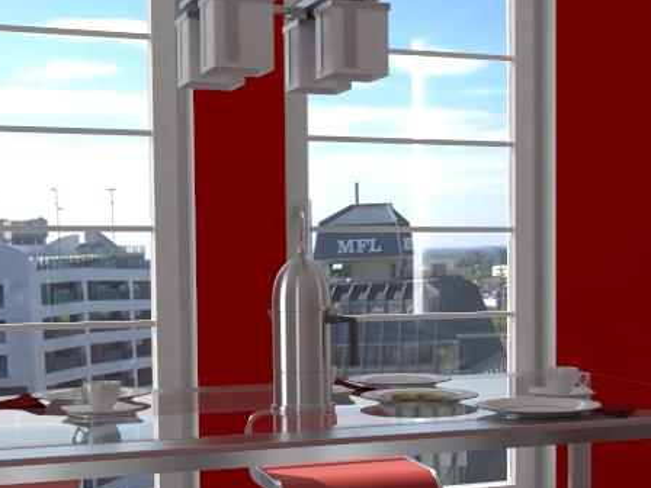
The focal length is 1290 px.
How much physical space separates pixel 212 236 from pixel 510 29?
4.45ft

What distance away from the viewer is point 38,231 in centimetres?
419

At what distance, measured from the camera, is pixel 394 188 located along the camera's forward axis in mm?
4551

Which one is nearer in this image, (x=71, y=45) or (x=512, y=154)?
(x=71, y=45)

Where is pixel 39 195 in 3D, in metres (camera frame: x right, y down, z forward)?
(-0.89, -0.15, 4.20)

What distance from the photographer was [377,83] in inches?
179

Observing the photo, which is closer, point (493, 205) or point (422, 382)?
point (422, 382)

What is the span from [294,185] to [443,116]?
61 cm

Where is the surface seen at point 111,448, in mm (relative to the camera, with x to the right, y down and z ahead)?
(-303, 291, 1863)

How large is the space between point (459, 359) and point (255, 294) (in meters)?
0.83

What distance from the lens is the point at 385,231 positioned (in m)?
4.53

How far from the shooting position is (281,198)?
4.30m

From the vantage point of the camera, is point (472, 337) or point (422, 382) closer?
point (422, 382)

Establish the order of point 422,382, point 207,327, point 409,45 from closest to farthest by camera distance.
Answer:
point 422,382 < point 207,327 < point 409,45

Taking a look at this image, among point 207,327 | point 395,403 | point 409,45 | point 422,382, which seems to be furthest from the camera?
point 409,45

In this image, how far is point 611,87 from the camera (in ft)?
15.3

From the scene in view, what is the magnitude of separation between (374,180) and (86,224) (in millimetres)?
987

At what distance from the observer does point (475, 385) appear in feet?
8.58

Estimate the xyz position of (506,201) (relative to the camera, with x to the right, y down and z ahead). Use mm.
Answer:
(660, -157, 4681)

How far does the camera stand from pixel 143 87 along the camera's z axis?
4.30 metres

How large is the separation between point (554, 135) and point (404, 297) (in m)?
0.80

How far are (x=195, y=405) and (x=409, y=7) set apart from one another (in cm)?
255

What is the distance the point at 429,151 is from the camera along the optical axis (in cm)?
459
